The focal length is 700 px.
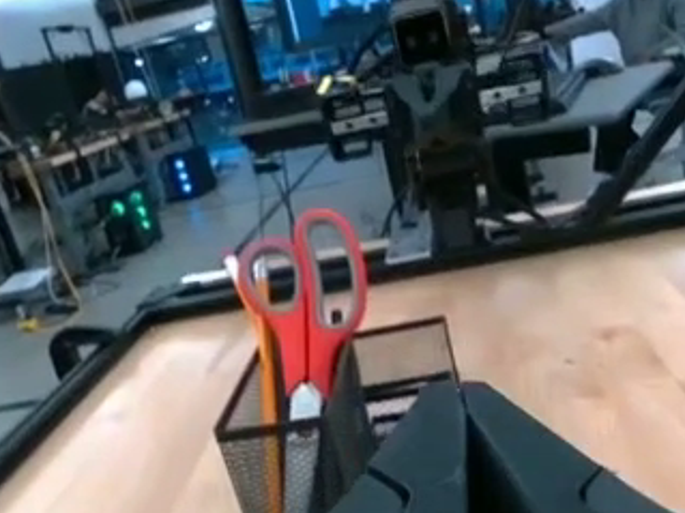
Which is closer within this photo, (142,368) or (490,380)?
(490,380)

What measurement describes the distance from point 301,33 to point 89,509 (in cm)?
100.2

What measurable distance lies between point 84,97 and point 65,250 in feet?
3.529

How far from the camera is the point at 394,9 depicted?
0.556 metres

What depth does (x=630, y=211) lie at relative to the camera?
0.708 m

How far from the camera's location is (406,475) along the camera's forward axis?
2.85 inches

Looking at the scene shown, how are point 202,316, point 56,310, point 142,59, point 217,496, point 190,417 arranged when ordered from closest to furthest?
point 217,496
point 190,417
point 202,316
point 56,310
point 142,59

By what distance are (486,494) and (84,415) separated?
1.891 ft

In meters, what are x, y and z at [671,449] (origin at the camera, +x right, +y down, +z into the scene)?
(0.178, 0.105, 0.361)

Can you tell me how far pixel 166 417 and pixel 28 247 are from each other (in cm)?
430.9

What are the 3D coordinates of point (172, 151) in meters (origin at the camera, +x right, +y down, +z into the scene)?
(-1.204, -0.748, 5.100)

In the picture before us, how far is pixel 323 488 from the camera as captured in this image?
314 mm

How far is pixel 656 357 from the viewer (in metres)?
0.458

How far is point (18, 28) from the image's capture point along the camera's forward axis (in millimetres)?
4885

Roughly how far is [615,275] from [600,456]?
26.8 cm

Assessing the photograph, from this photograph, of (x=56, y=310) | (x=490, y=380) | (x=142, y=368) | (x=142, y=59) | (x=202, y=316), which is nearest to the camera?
(x=490, y=380)

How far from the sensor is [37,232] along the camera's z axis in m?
4.468

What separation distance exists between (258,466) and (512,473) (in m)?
0.245

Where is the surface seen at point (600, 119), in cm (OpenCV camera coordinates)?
(39.9, -21.2, 105.8)

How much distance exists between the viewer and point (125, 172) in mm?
4814

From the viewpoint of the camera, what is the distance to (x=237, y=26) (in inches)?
55.27

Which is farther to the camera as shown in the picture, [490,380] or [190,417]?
[190,417]

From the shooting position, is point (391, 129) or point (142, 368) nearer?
point (391, 129)
